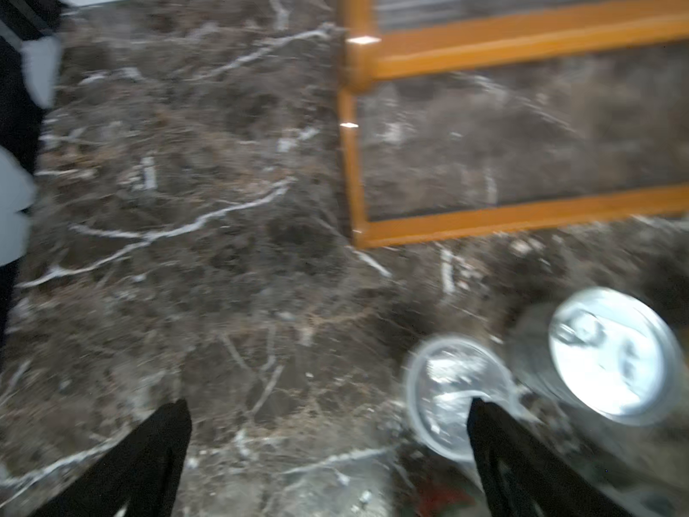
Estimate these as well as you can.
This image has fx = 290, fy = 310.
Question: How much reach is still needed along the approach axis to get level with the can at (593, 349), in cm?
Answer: 7.8

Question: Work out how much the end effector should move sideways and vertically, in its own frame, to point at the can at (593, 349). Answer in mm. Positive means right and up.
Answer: 171, -50

